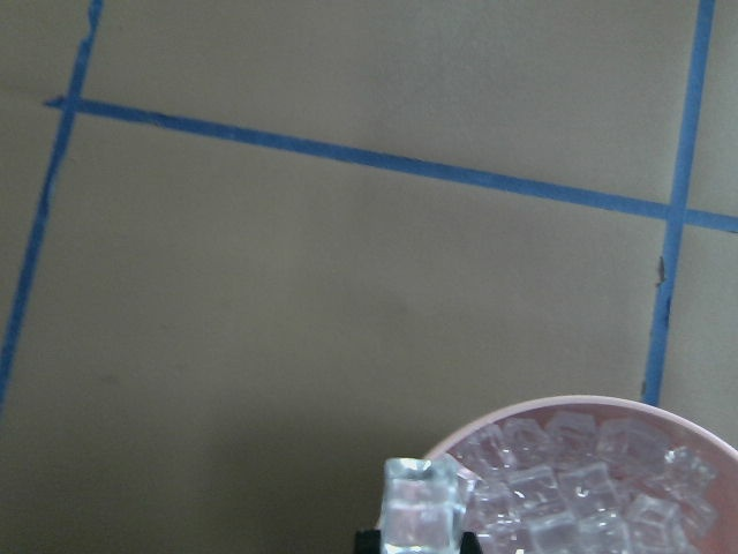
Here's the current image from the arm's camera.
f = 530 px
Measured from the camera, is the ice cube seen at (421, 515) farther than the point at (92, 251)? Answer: No
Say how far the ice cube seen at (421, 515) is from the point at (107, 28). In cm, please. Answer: ~37.5 cm
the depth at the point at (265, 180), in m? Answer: ~0.352 m
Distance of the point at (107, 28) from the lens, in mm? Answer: ~367 mm
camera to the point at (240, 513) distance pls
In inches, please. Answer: ~13.0 in
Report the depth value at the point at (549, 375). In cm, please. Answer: ~33.0 cm
